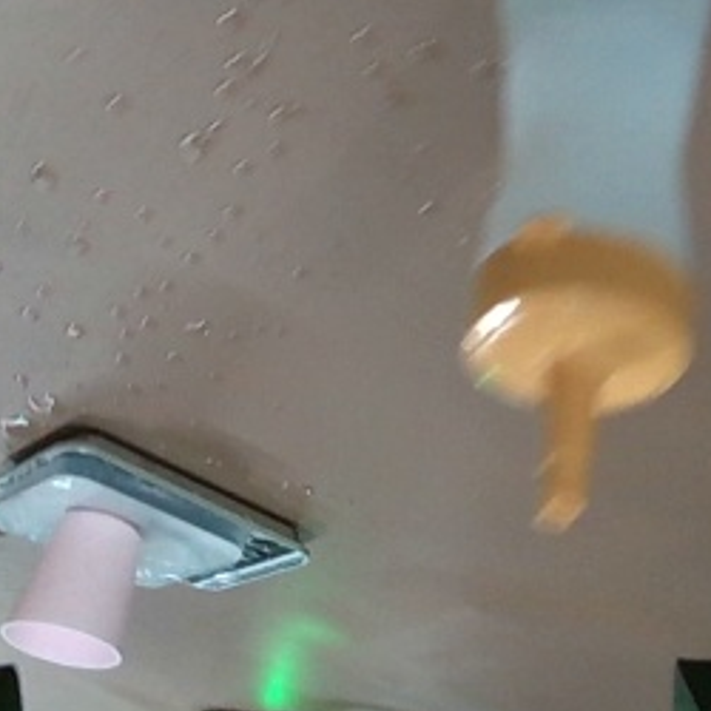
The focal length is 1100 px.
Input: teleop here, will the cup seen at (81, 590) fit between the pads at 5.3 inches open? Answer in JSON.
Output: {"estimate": true}
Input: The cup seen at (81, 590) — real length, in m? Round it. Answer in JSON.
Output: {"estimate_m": 0.10}
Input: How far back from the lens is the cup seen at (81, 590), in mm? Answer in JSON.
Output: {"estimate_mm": 688}
